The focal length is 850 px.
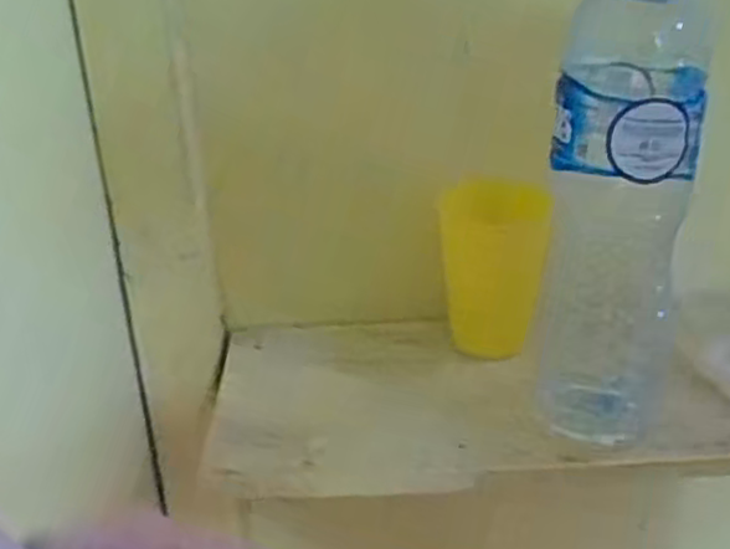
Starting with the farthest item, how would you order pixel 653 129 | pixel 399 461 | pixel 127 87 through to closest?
pixel 127 87 → pixel 399 461 → pixel 653 129

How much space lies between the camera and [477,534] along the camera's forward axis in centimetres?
71.5

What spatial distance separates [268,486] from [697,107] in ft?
1.085

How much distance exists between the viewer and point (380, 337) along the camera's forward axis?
658 mm

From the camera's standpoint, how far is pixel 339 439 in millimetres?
540

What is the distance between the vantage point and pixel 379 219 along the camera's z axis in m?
0.693

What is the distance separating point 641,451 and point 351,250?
0.288m

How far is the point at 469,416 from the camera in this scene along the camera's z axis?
22.72 inches

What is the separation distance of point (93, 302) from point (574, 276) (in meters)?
0.331

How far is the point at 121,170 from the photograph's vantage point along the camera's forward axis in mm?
597

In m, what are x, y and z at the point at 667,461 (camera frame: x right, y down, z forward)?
(0.193, 0.120, 0.527)

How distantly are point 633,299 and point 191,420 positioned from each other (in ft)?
1.149

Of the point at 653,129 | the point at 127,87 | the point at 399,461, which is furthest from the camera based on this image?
the point at 127,87

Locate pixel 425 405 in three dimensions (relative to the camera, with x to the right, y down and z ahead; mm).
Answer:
(42, 90, 580)

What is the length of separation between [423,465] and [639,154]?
8.90 inches

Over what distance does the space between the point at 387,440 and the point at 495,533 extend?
23.5cm

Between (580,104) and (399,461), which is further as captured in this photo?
(399,461)

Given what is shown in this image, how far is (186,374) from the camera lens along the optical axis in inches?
25.77

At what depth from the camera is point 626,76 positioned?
50.7 cm

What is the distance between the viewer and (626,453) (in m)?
0.529

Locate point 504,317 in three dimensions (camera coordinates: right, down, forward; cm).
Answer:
(10.1, 3.1, 60.8)

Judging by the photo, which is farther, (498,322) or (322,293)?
(322,293)

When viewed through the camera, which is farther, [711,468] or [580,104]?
[711,468]
